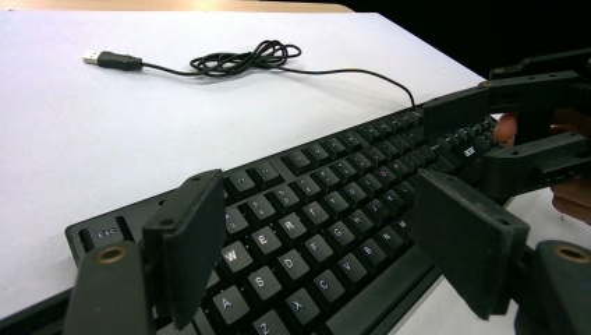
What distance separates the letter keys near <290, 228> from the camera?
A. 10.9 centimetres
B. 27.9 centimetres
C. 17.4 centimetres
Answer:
C
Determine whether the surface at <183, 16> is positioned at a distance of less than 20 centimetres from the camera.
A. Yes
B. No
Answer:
B
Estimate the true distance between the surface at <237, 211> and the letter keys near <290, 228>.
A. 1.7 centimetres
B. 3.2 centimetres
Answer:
B
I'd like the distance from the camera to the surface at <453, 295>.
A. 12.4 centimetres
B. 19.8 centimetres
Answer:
B
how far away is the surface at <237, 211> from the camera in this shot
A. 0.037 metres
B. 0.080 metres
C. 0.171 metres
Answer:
C
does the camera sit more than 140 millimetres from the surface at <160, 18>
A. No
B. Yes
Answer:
B
